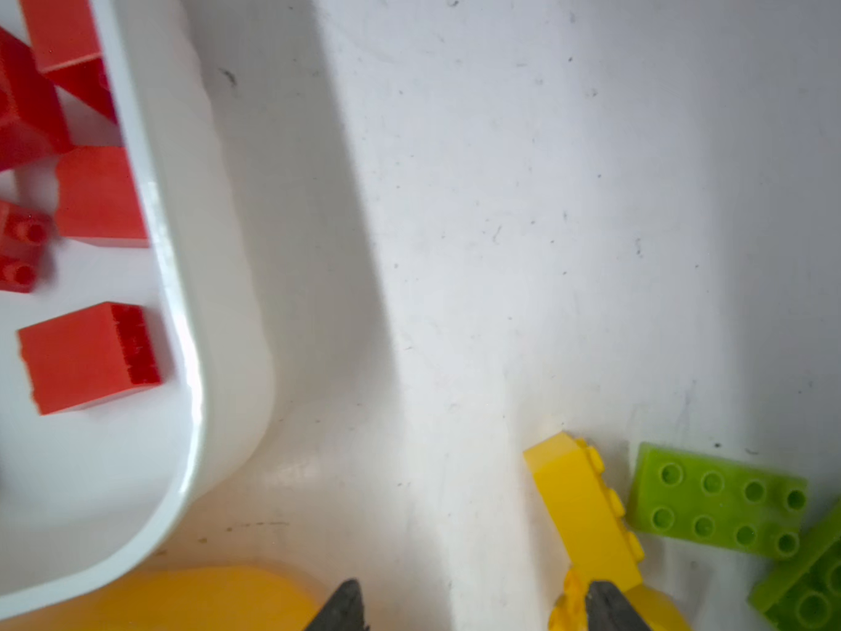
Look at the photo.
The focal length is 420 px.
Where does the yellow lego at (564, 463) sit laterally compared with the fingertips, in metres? 0.033m right.
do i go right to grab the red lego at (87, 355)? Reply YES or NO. NO.
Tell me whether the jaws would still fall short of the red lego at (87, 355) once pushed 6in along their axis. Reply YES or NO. NO.
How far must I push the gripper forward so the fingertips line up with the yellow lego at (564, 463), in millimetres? 51mm.
